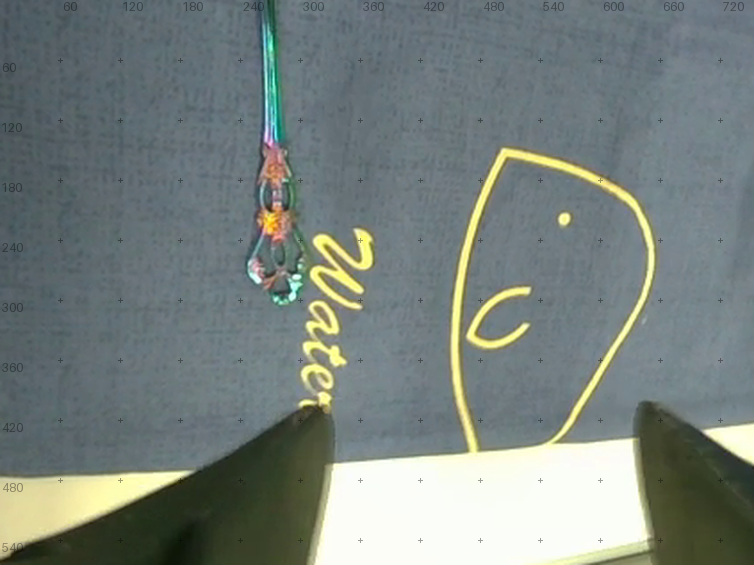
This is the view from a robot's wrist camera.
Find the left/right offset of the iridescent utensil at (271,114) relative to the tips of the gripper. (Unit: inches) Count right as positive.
-3.2
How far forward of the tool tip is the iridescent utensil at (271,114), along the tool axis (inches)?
5.9
